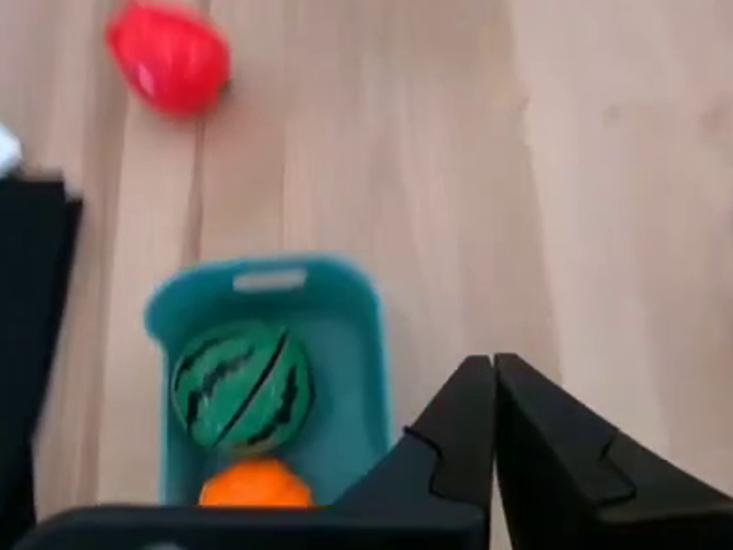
Q1. To centre the red tomato at x=171, y=53 in a zoomed-in view, which direction should the image itself be dragged, left or right?
a: left b: right
A1. b

Q2. Which side of centre would the red tomato at x=171, y=53 appear on in a copy of this photo wrongly mirrored left-to-right twice, left or right?
a: right b: left
A2. b

Q3. For the shortest reach from an image edge to the green striped melon ball at x=242, y=391, should the arm enter from the left or right edge?
a: left b: right
A3. a

